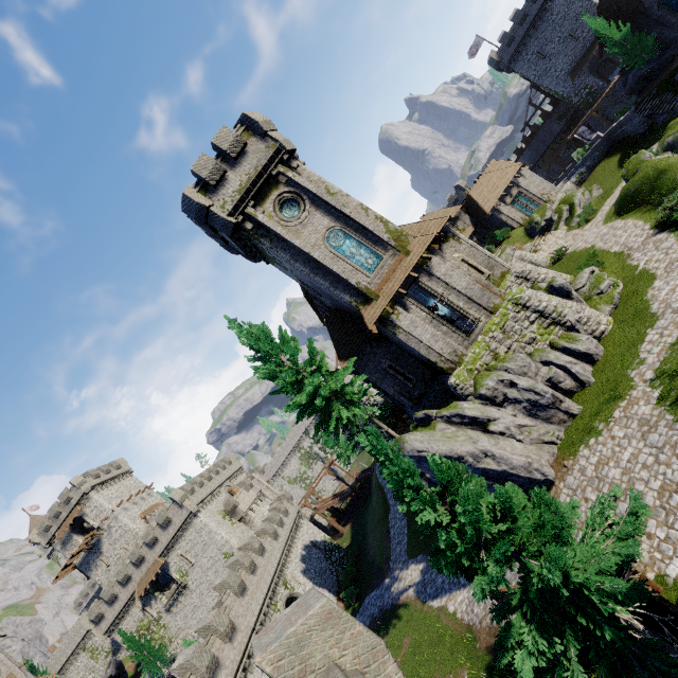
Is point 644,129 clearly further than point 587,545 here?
Yes

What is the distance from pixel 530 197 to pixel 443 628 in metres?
41.9

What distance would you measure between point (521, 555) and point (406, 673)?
61.3ft

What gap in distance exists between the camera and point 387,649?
551cm

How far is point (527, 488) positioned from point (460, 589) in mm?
9820

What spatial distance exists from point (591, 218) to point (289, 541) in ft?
148

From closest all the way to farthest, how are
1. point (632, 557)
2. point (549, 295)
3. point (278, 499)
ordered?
point (632, 557) < point (549, 295) < point (278, 499)

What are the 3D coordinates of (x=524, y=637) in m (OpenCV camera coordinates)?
(4.88, 7.83, 8.90)

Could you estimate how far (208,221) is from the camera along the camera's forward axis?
71.3 ft

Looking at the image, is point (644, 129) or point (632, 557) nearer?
point (632, 557)

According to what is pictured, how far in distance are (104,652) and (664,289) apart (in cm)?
8907

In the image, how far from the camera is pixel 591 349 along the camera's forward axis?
57.9ft

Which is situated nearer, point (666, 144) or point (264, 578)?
point (666, 144)

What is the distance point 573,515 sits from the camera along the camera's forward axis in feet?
32.8

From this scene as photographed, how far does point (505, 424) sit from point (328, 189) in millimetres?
17392

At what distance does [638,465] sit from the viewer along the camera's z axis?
12570 millimetres

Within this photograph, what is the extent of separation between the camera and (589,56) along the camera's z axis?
48.0 meters

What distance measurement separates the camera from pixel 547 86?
51938 mm

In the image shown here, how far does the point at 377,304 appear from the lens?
20.6 meters

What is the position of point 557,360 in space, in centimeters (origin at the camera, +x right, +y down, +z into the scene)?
(1162, 115, 1800)

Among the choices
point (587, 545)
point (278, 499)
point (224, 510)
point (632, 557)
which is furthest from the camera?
point (224, 510)

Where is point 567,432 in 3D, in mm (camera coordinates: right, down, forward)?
(11112, 4563, 16500)

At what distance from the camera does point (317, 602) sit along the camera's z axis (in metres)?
5.70
